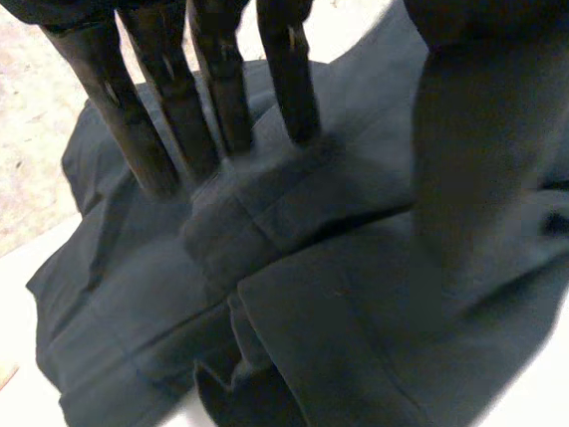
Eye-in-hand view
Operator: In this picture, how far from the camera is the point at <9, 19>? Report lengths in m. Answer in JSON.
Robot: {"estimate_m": 0.512}
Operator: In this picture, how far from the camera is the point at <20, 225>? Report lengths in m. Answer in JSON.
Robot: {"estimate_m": 0.557}
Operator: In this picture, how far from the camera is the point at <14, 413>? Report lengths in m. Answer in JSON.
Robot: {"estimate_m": 0.207}
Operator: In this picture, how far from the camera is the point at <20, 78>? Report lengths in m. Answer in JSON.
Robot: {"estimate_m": 0.528}
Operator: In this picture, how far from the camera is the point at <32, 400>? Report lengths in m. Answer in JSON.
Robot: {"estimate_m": 0.212}
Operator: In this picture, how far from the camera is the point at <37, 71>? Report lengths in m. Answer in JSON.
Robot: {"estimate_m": 0.537}
